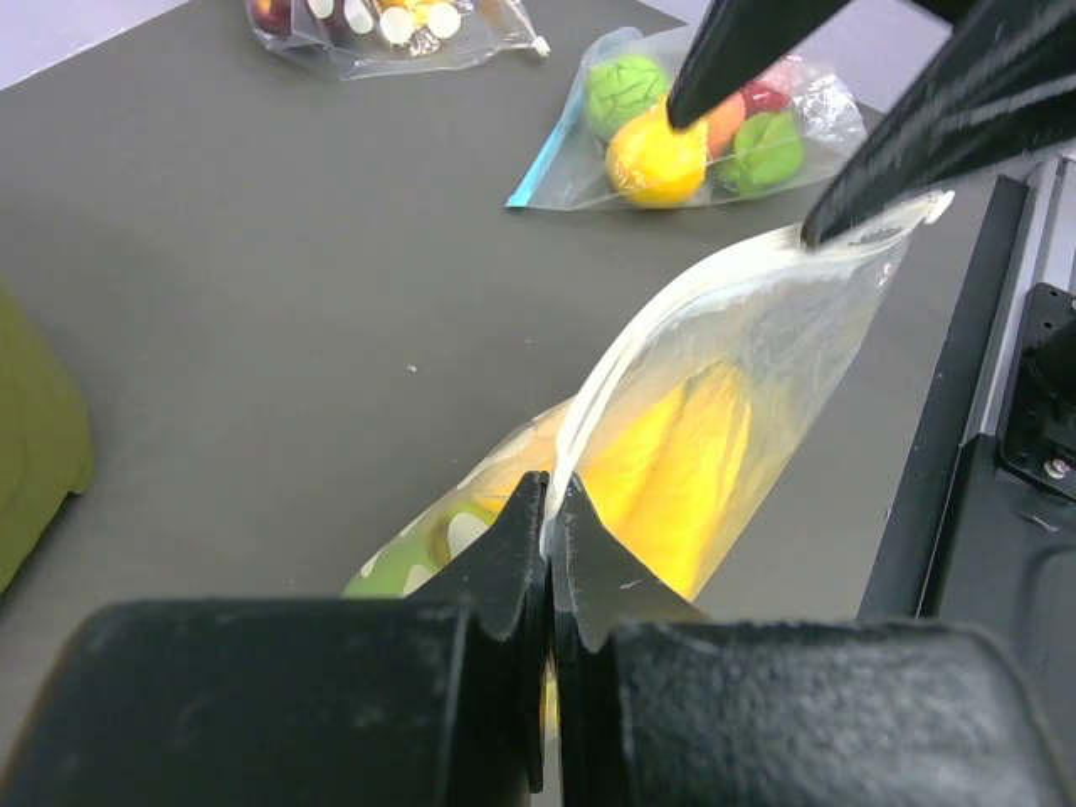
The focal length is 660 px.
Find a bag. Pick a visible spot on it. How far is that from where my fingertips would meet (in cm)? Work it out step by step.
Where the fingertips would meet: pixel (550, 489), depth ≈ 14.9 cm
Bag: pixel (345, 41), depth ≈ 54.4 cm
Forward = object depth - fingertip depth = 54.4 - 14.9 = 39.5 cm
Right of the fingertips ≈ -16.9 cm
Down from the fingertips ≈ -32.3 cm
Total distance = sqrt(forward^2 + right^2 + down^2) = sqrt(39.5^2 + (-16.9)^2 + (-32.3)^2) = 53.8 cm
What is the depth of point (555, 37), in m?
0.630
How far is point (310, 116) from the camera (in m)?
0.523
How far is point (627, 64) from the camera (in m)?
0.511
